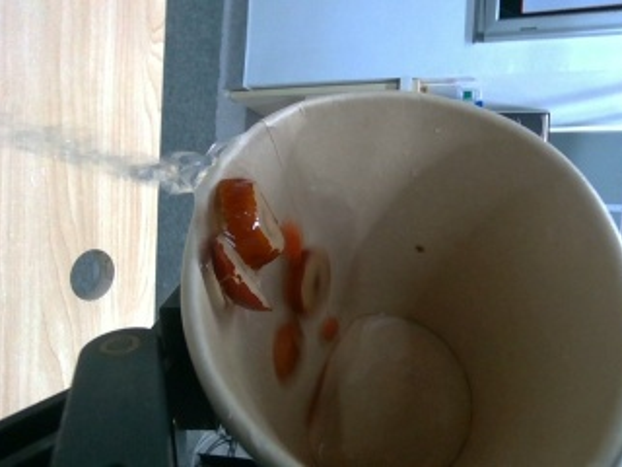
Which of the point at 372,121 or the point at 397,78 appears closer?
the point at 372,121

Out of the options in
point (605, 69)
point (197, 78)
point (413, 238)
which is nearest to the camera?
point (413, 238)

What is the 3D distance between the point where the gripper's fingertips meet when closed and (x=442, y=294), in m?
0.035

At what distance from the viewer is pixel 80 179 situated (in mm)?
409

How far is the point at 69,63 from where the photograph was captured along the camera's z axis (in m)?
0.391

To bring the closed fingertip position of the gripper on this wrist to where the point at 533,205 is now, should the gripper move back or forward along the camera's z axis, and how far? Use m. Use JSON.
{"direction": "back", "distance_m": 0.025}

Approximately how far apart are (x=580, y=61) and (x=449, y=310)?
1416mm

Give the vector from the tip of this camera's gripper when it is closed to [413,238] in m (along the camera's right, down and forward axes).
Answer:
(0.012, -0.005, 0.014)

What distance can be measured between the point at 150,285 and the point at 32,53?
0.251 meters

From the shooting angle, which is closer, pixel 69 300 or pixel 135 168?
pixel 69 300

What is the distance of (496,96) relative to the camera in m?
1.445

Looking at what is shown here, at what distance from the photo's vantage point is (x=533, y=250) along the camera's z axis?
8.8 cm

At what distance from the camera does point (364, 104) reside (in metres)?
0.093

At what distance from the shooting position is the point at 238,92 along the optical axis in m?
1.640

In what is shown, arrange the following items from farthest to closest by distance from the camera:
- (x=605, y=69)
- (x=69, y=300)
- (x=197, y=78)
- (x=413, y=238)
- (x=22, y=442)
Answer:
(x=197, y=78)
(x=605, y=69)
(x=69, y=300)
(x=413, y=238)
(x=22, y=442)

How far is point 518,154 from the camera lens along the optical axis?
0.086m

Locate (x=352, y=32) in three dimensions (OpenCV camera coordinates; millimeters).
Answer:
(147, -698, 1452)

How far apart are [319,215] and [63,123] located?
36.7cm

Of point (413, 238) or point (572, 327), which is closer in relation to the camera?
point (572, 327)

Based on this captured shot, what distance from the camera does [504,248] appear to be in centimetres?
9.7

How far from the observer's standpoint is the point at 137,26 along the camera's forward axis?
18.06 inches

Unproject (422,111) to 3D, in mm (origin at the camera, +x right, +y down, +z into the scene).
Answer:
(25, -27, 93)

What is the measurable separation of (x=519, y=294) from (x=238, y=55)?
171.1 centimetres

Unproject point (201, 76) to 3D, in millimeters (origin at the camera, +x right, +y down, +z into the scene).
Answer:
(-378, -546, 1505)

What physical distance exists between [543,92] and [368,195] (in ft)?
5.113

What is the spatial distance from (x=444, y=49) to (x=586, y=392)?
146.8cm

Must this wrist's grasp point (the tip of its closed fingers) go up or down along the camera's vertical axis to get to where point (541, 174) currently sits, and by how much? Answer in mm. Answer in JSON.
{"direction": "up", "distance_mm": 19}
